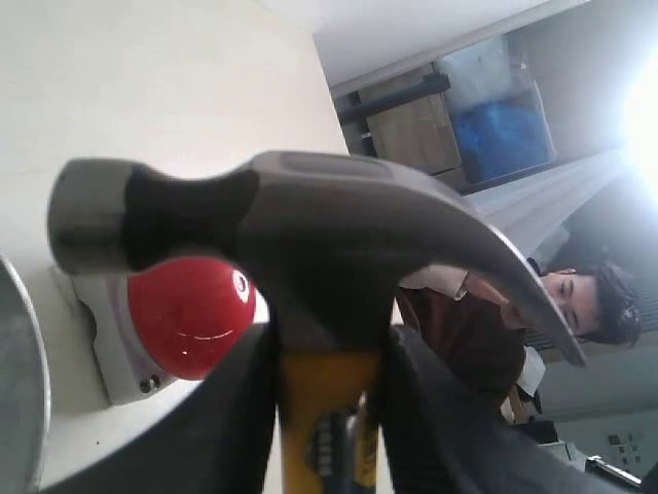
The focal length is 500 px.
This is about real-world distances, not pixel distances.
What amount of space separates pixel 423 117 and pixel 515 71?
45.2 centimetres

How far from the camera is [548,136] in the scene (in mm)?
2287

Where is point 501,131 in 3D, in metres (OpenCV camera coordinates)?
(0.800, -0.427, 2.337)

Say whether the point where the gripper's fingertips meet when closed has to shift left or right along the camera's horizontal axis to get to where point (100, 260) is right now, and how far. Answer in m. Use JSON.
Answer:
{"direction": "left", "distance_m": 0.037}

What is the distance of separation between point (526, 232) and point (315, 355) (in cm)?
208.5

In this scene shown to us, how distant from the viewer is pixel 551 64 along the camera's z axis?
7.431 ft

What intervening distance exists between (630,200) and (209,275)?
2.55 meters

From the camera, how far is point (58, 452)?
0.24m

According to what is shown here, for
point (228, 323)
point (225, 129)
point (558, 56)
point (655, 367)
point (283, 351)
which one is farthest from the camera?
point (655, 367)

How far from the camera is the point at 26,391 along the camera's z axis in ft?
0.72

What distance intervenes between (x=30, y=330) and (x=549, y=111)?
7.914 feet

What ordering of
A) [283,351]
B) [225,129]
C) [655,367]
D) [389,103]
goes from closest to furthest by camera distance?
[283,351] < [225,129] < [389,103] < [655,367]

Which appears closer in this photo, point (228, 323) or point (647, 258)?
point (228, 323)

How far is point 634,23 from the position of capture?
2.17 m

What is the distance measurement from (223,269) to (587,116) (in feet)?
7.72

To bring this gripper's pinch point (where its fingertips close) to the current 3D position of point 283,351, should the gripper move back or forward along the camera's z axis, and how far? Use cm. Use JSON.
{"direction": "back", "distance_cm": 2.2}

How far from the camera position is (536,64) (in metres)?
2.28

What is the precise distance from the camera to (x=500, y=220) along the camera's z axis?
2047mm

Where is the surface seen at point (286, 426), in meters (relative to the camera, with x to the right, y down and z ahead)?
(-0.008, 0.042, 0.105)

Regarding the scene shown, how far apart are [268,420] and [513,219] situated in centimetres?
207.5

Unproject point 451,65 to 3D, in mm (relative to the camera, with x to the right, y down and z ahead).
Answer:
(578, -735, 2357)

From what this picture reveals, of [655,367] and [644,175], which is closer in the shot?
[644,175]

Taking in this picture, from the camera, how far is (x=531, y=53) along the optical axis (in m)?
2.28

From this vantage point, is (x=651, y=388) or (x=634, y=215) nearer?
(x=634, y=215)

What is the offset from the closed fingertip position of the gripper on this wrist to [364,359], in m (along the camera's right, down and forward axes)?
(0.006, -0.006, -0.021)

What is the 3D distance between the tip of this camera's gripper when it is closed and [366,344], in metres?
0.03

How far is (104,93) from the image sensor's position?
33.7 cm
